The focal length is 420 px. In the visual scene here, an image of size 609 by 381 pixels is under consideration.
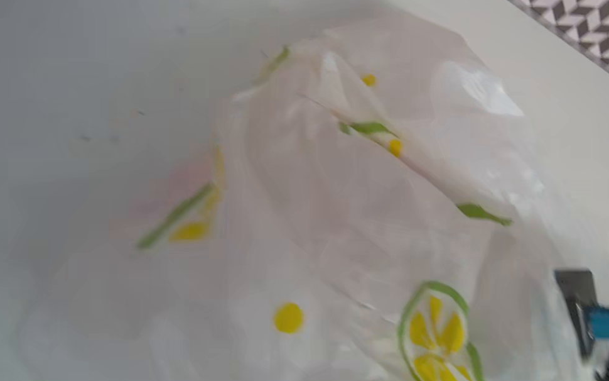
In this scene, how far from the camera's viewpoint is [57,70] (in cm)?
32.5

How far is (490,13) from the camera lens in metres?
0.502

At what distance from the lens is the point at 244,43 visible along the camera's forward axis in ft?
1.223

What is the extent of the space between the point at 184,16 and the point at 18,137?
0.436 feet

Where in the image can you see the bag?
[361,234]

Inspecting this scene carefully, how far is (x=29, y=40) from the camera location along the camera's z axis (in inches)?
12.85

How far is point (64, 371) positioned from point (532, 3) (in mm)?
592

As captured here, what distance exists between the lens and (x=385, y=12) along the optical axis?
0.440 meters

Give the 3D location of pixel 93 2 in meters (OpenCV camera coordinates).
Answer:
(-0.140, -0.125, 0.344)

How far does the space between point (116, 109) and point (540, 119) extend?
1.484 ft

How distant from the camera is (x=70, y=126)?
0.319 meters

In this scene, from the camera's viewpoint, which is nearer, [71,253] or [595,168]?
[71,253]

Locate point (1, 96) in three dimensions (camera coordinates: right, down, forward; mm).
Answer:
(-172, -55, 313)

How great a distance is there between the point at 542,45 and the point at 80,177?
0.541m

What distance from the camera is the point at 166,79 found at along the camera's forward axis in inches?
13.62

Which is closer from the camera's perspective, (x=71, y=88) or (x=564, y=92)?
(x=71, y=88)

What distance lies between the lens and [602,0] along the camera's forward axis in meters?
0.473
